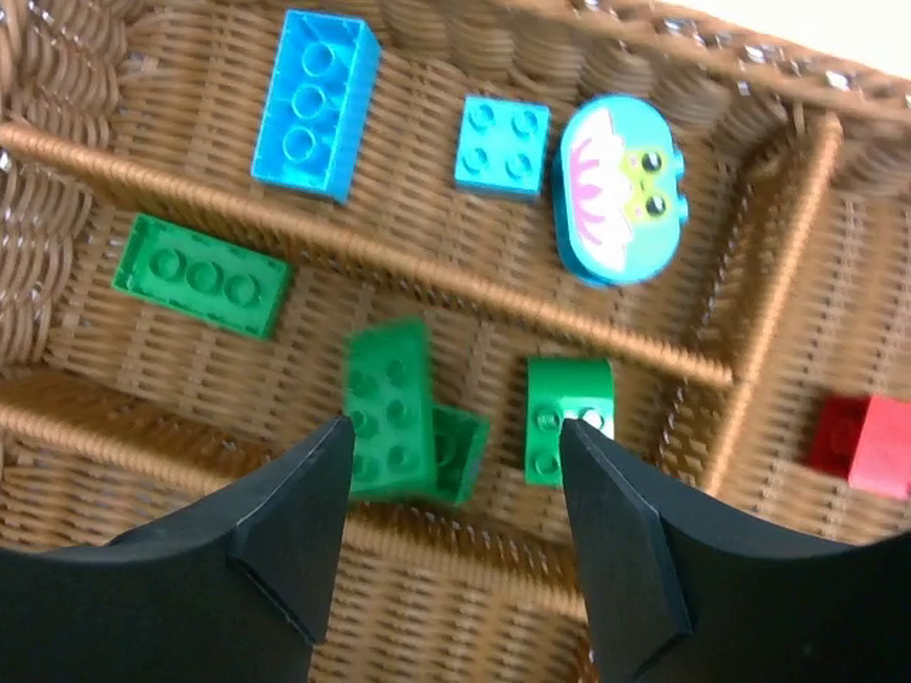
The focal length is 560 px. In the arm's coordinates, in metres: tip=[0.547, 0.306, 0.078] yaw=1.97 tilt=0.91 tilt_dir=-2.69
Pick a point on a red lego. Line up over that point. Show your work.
Red lego: at (861, 447)
Spot straight below the gripper: (466, 415)
Offset right in the picture ≈ 0.136 m
Offset up in the picture ≈ -0.011 m
Picture right, in the arm's axes = (cos(yaw), sin(yaw)) = (cos(1.97), sin(1.97)) = (-0.389, 0.921)
Picture up, in the arm's axes = (-sin(yaw), cos(yaw)) = (-0.921, -0.389)
Move = offset right × picture right + offset up × picture up = 0.136 × (-0.389, 0.921) + (-0.011) × (-0.921, -0.389) = (-0.043, 0.130) m
Target = tip + move = (0.547, 0.306) + (-0.043, 0.130) = (0.504, 0.436) m
Distance to move = √((-0.043)² + 0.130²) = 0.137 m
Already lined up (within 0.02 m)? 0.137 ≥ 0.02, so no
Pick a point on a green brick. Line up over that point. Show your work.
Green brick: at (387, 397)
Spot straight below the gripper: (466, 415)
Offset right in the picture ≈ -0.026 m
Offset up in the picture ≈ 0.008 m
Picture right, in the arm's axes = (cos(yaw), sin(yaw)) = (cos(1.97), sin(1.97)) = (-0.389, 0.921)
Picture up, in the arm's axes = (-sin(yaw), cos(yaw)) = (-0.921, -0.389)
Move = offset right × picture right + offset up × picture up = -0.026 × (-0.389, 0.921) + 0.008 × (-0.921, -0.389) = (0.003, -0.027) m
Target = tip + move = (0.547, 0.306) + (0.003, -0.027) = (0.550, 0.279) m
Distance to move = √(0.003² + (-0.027)²) = 0.027 m
Already lined up (within 0.02 m)? 0.027 ≥ 0.02, so no
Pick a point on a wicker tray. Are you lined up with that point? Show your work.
Wicker tray: at (137, 406)
Spot straight below the gripper: (466, 415)
Offset right in the picture ≈ -0.130 m
Offset up in the picture ≈ 0.004 m
Picture right, in the arm's axes = (cos(yaw), sin(yaw)) = (cos(1.97), sin(1.97)) = (-0.389, 0.921)
Picture up, in the arm's axes = (-sin(yaw), cos(yaw)) = (-0.921, -0.389)
Move = offset right × picture right + offset up × picture up = -0.130 × (-0.389, 0.921) + 0.004 × (-0.921, -0.389) = (0.047, -0.121) m
Target = tip + move = (0.547, 0.306) + (0.047, -0.121) = (0.594, 0.185) m
Distance to move = √(0.047² + (-0.121)²) = 0.130 m
Lined up (within 0.02 m)? 0.130 ≥ 0.02, so no
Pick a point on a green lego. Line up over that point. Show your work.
Green lego: at (219, 283)
Spot straight below the gripper: (466, 415)
Offset right in the picture ≈ -0.099 m
Offset up in the picture ≈ 0.051 m
Picture right, in the arm's axes = (cos(yaw), sin(yaw)) = (cos(1.97), sin(1.97)) = (-0.389, 0.921)
Picture up, in the arm's axes = (-sin(yaw), cos(yaw)) = (-0.921, -0.389)
Move = offset right × picture right + offset up × picture up = -0.099 × (-0.389, 0.921) + 0.051 × (-0.921, -0.389) = (-0.008, -0.111) m
Target = tip + move = (0.547, 0.306) + (-0.008, -0.111) = (0.539, 0.195) m
Distance to move = √((-0.008)² + (-0.111)²) = 0.111 m
Already lined up (within 0.02 m)? 0.111 ≥ 0.02, so no
